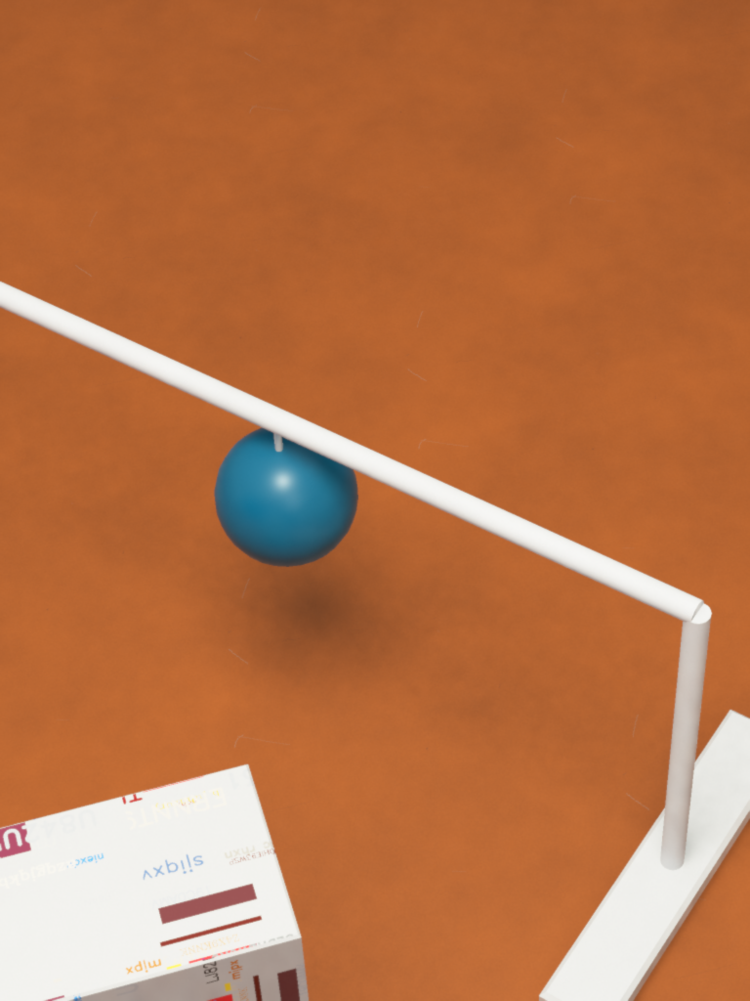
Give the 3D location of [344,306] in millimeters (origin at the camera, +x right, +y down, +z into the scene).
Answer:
(-15, -97, 1188)

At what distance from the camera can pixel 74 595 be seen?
1.072 m

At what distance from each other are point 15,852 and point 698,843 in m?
0.349

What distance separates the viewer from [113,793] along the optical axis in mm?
1000

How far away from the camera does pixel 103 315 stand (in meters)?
1.191

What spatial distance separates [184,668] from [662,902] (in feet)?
0.782

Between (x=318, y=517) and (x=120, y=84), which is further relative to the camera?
(x=120, y=84)

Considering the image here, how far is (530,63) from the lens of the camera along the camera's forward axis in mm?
1309

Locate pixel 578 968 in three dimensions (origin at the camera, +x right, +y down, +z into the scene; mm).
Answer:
(79, 182, 924)

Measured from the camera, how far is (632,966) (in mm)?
923

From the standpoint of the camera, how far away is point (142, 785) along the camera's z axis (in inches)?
39.47

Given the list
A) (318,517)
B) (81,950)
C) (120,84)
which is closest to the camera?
(81,950)

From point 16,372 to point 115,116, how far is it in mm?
196

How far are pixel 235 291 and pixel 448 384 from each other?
126mm

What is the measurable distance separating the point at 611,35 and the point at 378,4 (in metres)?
0.135

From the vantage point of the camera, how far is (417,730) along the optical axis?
3.332 feet

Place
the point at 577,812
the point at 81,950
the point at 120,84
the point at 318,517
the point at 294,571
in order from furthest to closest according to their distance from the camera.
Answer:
the point at 120,84
the point at 294,571
the point at 577,812
the point at 318,517
the point at 81,950

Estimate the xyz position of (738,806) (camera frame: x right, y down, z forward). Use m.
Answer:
(0.149, 0.125, 0.970)

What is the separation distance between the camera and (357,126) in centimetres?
127.9

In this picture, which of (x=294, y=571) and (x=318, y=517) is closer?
(x=318, y=517)

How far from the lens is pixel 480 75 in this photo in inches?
51.33

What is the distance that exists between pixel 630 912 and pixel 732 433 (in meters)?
0.275

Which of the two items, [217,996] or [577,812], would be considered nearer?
[217,996]
